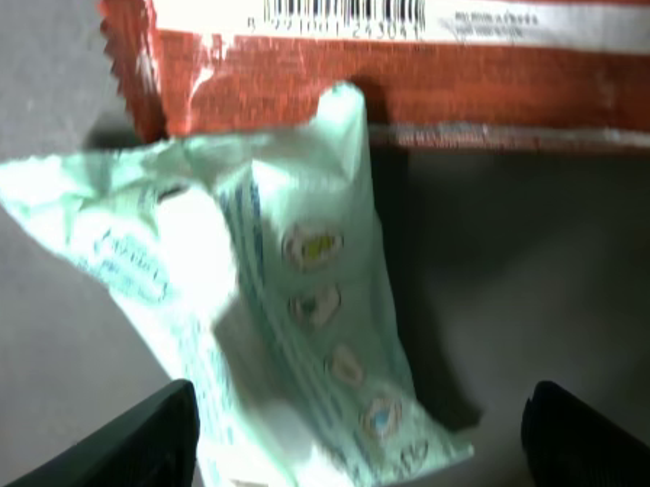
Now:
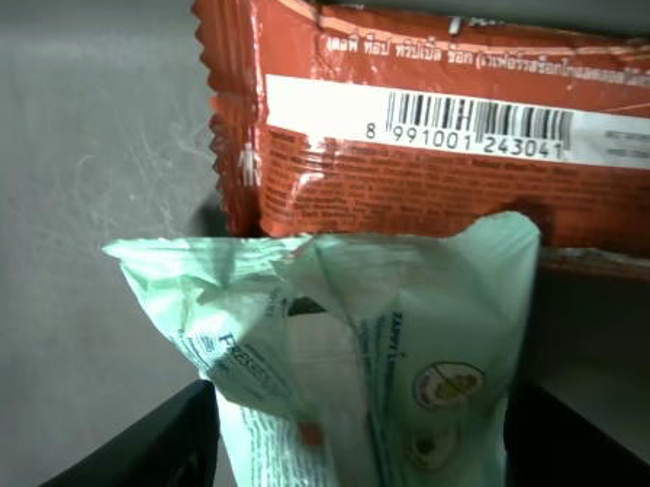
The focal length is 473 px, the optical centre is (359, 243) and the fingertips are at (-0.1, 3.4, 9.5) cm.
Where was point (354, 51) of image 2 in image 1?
out of view
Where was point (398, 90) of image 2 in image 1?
out of view
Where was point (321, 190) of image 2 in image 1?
[214, 87]
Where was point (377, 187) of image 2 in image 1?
[264, 80]
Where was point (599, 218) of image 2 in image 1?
[457, 92]
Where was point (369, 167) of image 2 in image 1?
[254, 60]
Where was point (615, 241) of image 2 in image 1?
[474, 113]
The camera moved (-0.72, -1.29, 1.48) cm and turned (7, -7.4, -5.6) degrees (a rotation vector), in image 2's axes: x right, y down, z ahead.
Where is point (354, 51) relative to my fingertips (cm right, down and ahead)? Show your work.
Same point in image 1: out of view, so can't triangulate
Estimated depth ≈ 7.8 cm
Right of the camera = (x − centre x) × depth ÷ focal length = (354 − 359) × 7.8 ÷ 473 = -0.1 cm
Down from the camera = (y − centre y) × depth ÷ focal length = (51 − 243) × 7.8 ÷ 473 = -3.2 cm
Offset = (right, down, depth) − fingertips = (-0.1, -3.2, 7.8) − (-0.1, 3.4, 9.5) = (0.0, -6.6, -1.7) cm
Between the fingers? no
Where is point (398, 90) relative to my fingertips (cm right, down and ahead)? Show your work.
Same point in image 1: out of view, so can't triangulate
Estimated depth ≈ 7.9 cm
Right of the camera = (x − centre x) × depth ÷ focal length = (398 − 359) × 7.9 ÷ 473 = 0.7 cm
Down from the camera = (y − centre y) × depth ÷ focal length = (90 − 243) × 7.9 ÷ 473 = -2.6 cm
Offset = (right, down, depth) − fingertips = (0.7, -2.6, 7.9) − (-0.1, 3.4, 9.5) = (0.8, -6.0, -1.6) cm
Between the fingers? no
